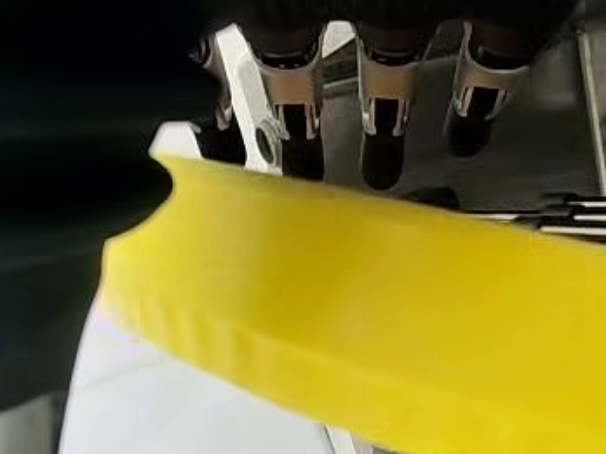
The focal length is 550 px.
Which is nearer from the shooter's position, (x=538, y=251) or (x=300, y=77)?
(x=538, y=251)

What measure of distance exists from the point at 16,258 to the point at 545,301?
0.241ft

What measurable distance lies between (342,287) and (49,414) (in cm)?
4.7

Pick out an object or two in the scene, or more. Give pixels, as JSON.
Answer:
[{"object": "plate", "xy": [537, 359]}]

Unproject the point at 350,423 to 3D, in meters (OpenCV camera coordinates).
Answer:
(0.009, 0.035, 0.096)

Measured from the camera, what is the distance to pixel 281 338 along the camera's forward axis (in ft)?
0.315

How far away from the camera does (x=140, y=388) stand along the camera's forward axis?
1.318ft

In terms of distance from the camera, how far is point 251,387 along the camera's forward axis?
0.347 feet

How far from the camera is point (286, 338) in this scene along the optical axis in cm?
9.6

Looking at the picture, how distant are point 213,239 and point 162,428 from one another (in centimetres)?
35.2

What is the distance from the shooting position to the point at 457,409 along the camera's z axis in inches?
3.37

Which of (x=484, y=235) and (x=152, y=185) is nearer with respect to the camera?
(x=152, y=185)

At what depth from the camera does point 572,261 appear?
0.085 m

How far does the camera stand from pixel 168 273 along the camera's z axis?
0.353ft

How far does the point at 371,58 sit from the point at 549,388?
87mm

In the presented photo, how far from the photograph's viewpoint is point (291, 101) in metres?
0.158

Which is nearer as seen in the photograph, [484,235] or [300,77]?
[484,235]

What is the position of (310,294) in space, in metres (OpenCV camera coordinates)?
(0.002, 0.012, 0.094)
